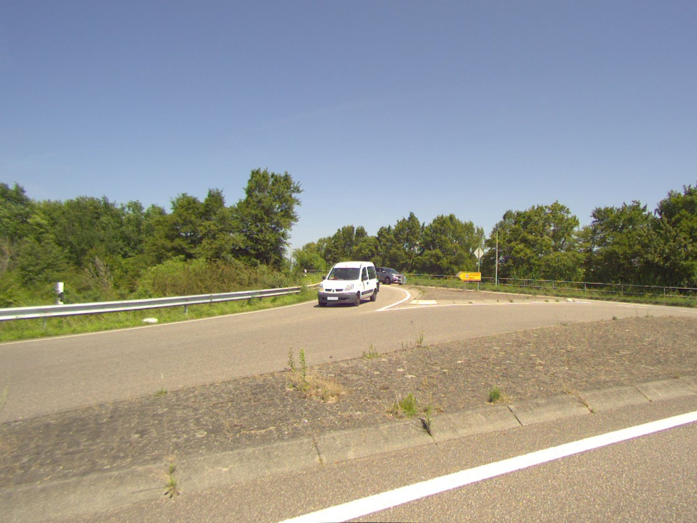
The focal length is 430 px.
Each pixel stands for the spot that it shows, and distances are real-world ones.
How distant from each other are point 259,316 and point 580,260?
124 feet

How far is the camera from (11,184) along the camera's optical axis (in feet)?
206

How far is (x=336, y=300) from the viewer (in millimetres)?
18597

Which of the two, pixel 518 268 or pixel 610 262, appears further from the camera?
pixel 518 268

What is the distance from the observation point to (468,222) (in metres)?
53.2

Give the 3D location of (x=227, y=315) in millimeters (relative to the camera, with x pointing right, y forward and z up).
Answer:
(-3799, 13787, -1643)

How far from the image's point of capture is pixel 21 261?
3548 centimetres

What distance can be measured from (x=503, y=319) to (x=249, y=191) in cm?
3127

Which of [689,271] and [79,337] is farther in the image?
[689,271]

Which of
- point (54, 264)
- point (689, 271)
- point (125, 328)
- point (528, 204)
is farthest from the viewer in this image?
point (528, 204)

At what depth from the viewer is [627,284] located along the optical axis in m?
34.0

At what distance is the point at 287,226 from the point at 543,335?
102ft

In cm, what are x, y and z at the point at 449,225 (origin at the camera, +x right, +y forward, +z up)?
(1275, 5351, 440)

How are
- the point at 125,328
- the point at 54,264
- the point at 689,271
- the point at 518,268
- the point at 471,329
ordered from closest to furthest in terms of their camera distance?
the point at 471,329, the point at 125,328, the point at 689,271, the point at 54,264, the point at 518,268

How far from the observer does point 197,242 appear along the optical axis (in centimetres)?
3589

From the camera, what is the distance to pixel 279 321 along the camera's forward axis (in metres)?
11.6

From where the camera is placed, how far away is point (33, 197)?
68.8m

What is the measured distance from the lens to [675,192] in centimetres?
3393

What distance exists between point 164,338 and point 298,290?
12503 mm

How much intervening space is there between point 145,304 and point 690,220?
123 feet

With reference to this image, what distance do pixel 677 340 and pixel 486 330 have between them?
11.8 ft

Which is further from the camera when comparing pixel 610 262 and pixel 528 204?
pixel 528 204

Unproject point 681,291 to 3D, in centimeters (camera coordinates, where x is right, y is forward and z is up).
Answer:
(2539, 3120, -221)
